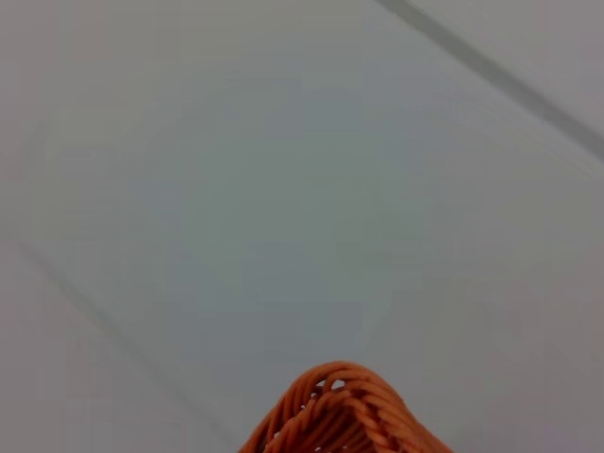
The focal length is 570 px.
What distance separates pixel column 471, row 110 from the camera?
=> 36.0 cm or so.
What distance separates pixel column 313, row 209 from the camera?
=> 36.0 cm or so.
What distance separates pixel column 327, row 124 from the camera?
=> 36.3 cm or so.
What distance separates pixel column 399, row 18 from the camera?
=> 36.3 cm or so.
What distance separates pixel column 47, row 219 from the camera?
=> 38.5 cm or so.
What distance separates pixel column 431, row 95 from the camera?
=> 36.3 cm or so.
